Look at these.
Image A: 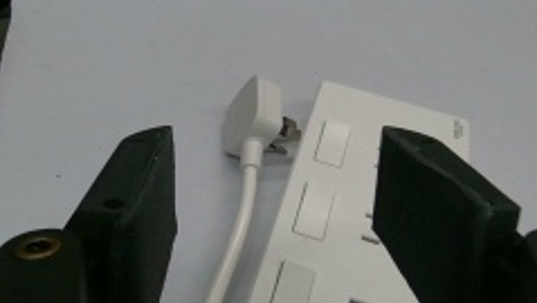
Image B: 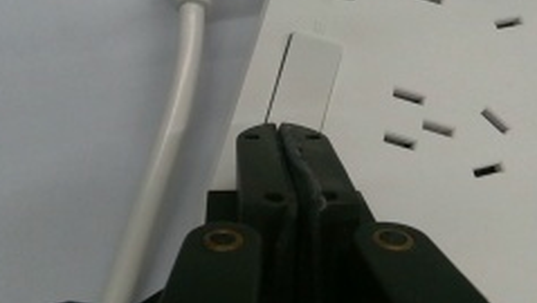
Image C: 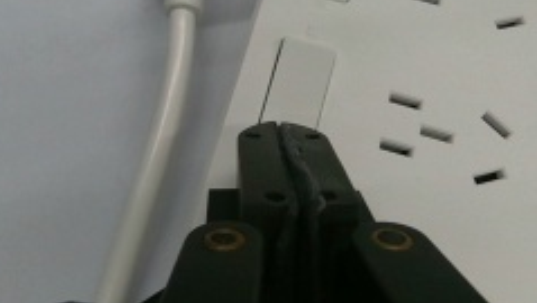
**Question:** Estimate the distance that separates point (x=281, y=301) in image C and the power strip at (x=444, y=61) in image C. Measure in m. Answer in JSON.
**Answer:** {"answer_m": 0.081}

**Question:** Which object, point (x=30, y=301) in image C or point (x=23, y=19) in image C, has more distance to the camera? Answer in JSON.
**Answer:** {"answer": "point (x=23, y=19) in image C"}

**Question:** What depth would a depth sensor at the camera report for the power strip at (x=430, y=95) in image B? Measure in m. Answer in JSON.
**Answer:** {"answer_m": 0.129}

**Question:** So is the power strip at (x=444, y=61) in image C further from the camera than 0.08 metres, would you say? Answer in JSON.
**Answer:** {"answer": true}

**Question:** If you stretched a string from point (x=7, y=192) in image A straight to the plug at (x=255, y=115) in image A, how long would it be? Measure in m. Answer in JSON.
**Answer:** {"answer_m": 0.129}

